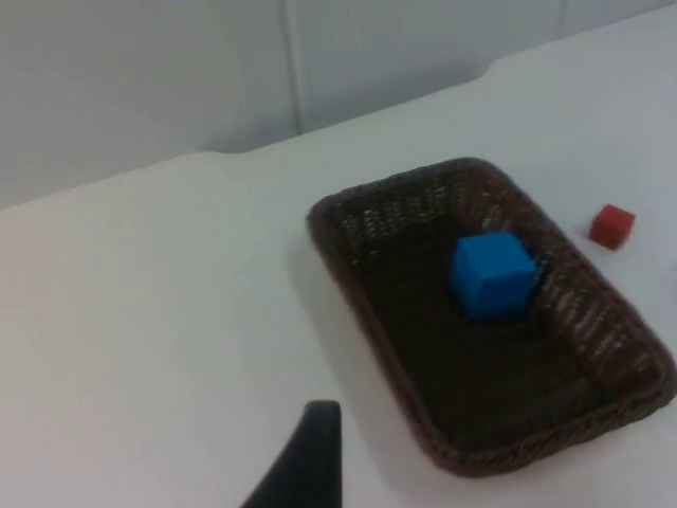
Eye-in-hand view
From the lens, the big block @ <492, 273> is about 51.9 centimetres away.
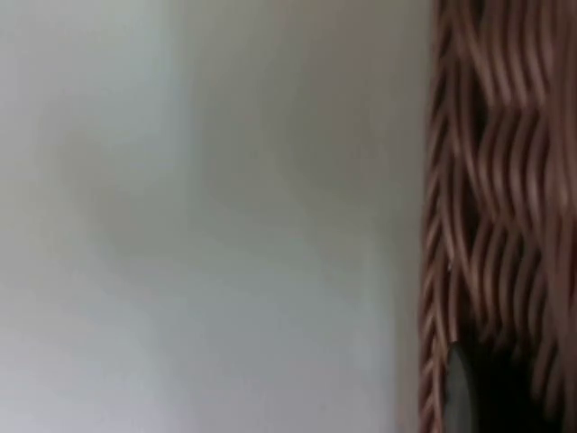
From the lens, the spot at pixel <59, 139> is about 12.7 centimetres away.
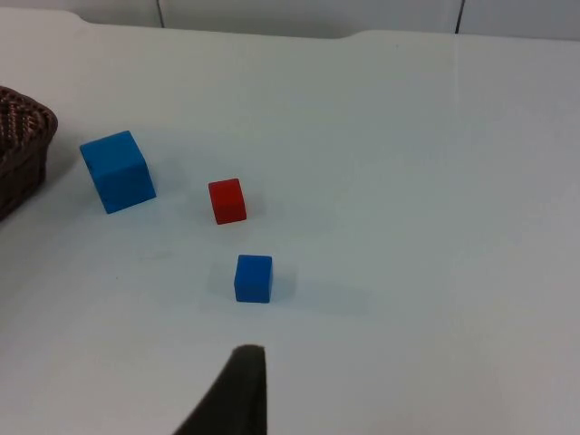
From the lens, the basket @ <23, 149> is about 48.6 centimetres away.
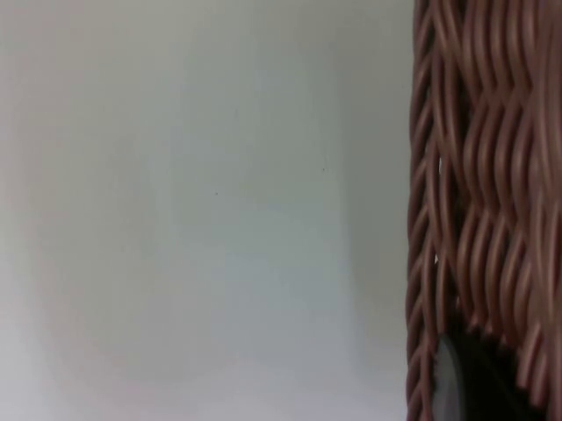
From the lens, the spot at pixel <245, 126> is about 26.7 centimetres away.
